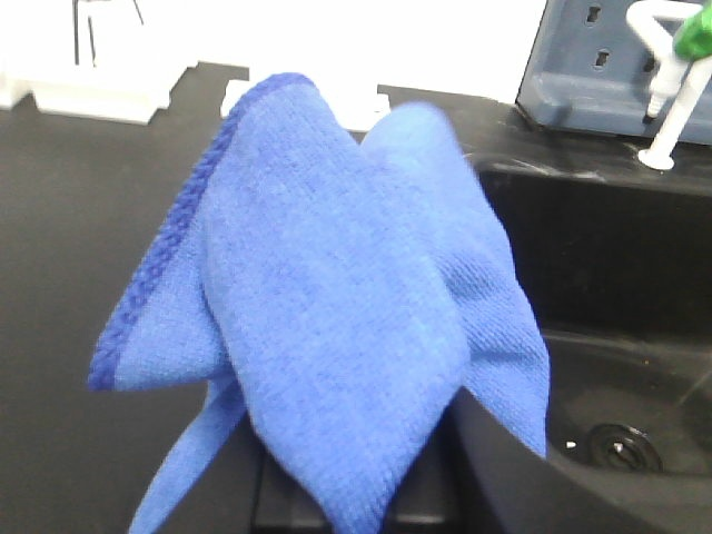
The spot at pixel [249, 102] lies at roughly 12.0 centimeters from the camera.
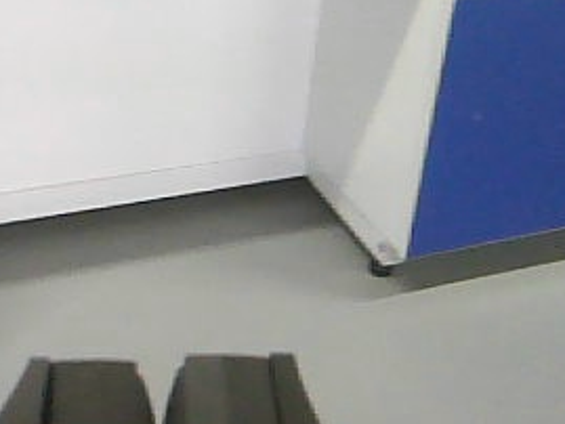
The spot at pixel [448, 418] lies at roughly 142.2 centimeters from the camera.
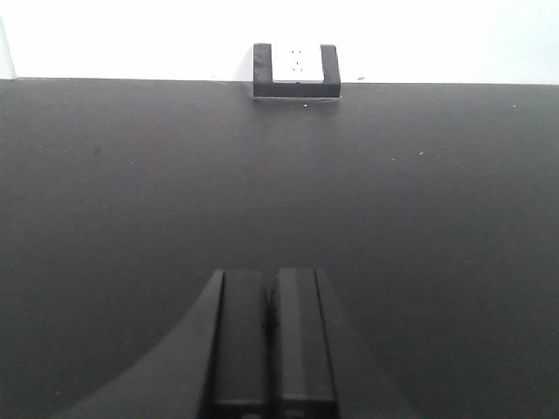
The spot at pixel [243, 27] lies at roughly 74.7 centimeters from the camera.
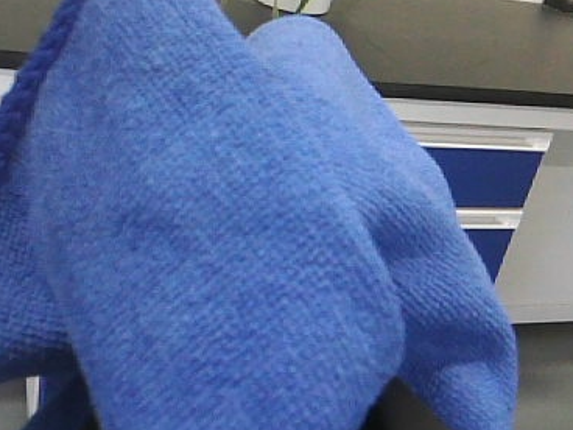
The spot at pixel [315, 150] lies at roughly 9.6 centimeters from the camera.
